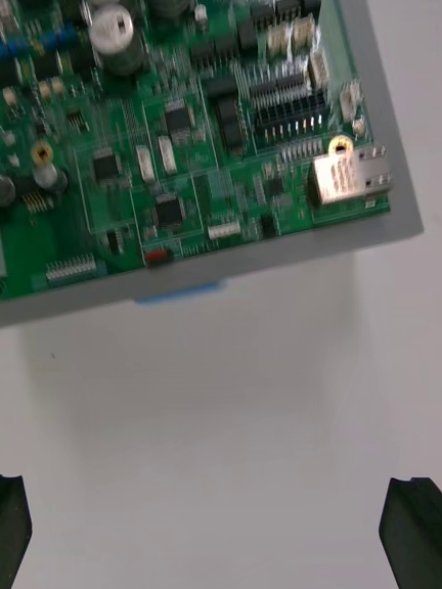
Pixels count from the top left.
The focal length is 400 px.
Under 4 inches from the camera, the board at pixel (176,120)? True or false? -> false
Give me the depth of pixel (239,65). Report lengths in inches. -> 6.2 inches
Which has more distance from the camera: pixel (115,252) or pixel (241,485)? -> pixel (241,485)
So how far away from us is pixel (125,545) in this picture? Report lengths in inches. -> 12.1 inches
